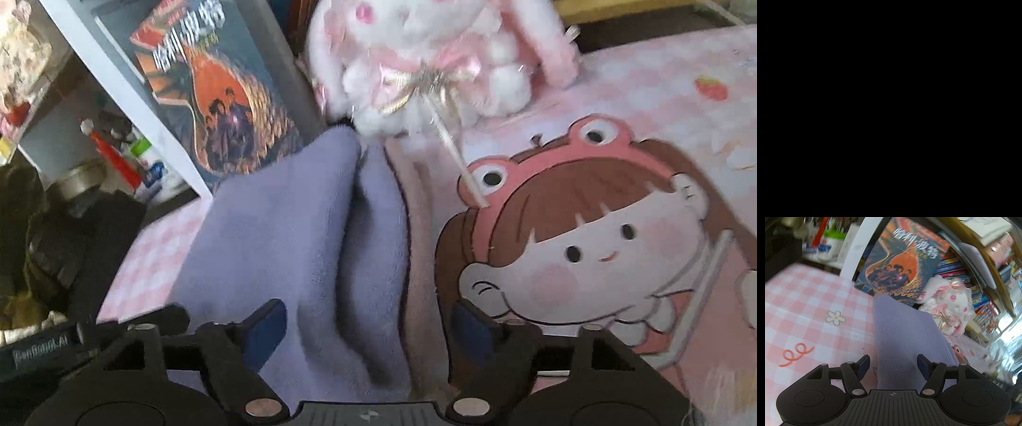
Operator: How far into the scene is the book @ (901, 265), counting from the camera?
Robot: Approximately 26.4 centimeters.
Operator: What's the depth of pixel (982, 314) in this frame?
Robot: Approximately 53.2 centimeters.
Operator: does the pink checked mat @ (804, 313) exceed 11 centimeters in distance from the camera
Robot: Yes.
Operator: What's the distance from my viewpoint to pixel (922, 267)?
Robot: Approximately 26.6 centimeters.
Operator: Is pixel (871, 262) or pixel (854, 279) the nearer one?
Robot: Pixel (871, 262).
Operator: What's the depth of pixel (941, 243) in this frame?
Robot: Approximately 23.2 centimeters.
